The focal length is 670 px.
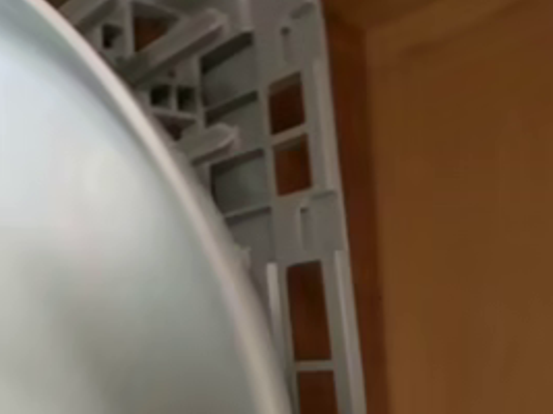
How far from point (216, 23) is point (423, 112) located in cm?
20.6

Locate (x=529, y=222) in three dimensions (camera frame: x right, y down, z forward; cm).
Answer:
(16.3, 1.0, 42.9)

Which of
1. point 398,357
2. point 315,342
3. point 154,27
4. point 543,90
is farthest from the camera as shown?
point 398,357

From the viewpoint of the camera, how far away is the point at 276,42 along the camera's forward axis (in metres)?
0.352

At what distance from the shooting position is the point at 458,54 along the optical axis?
48.8 centimetres

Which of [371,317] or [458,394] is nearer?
[458,394]

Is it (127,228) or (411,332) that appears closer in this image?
(127,228)

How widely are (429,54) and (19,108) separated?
0.430 m

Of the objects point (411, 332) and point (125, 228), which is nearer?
point (125, 228)

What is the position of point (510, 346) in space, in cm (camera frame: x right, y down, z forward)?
(15.1, 9.0, 42.2)

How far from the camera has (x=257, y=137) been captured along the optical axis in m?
0.353

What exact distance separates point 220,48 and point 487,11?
213 millimetres

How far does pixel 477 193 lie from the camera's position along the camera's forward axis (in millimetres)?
459

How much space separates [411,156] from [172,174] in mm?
419

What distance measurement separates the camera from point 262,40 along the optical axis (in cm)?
35.8

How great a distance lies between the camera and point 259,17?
35.8cm

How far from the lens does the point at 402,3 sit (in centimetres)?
51.0

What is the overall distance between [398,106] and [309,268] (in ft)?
0.746

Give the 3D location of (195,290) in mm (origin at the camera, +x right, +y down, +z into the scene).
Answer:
(-12, 13, 104)

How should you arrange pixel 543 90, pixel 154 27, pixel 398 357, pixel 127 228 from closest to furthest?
pixel 127 228 < pixel 154 27 < pixel 543 90 < pixel 398 357

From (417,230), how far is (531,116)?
0.362 feet

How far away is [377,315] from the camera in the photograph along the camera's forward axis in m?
0.495

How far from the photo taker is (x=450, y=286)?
1.511 ft
